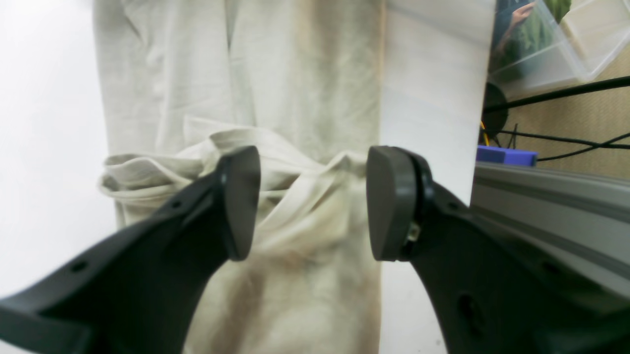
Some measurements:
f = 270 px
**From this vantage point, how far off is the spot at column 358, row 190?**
19.7 cm

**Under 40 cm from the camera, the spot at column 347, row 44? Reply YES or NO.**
YES

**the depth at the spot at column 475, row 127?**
21.2 cm

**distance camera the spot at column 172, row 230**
7.2 cm

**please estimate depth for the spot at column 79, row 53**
17.5 cm

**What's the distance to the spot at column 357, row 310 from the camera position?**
20.5 cm

